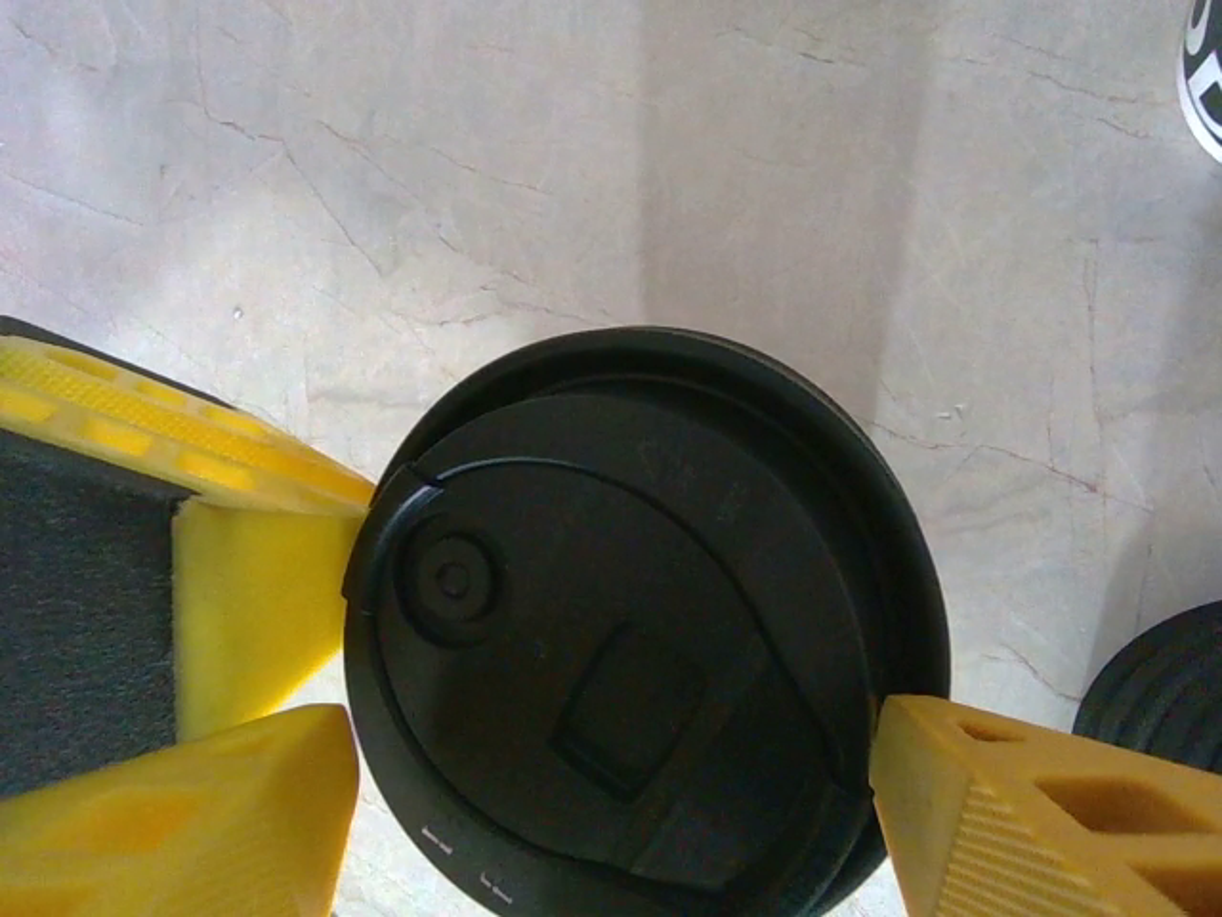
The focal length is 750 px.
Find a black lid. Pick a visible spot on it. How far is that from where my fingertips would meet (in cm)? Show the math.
Where the fingertips would meet: pixel (614, 744), depth: about 9.3 cm
Black lid: pixel (642, 583), depth: about 9.1 cm
Forward = object depth - fingertip depth = 9.1 - 9.3 = -0.2 cm
Right of the fingertips: about 0.3 cm
Down from the fingertips: about -2.0 cm
Total distance = sqrt(forward^2 + right^2 + down^2) = sqrt((-0.2)^2 + 0.3^2 + (-2.0)^2) = 2.0 cm
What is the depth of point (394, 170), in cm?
23.7
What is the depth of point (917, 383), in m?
0.190
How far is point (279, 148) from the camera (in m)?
0.251
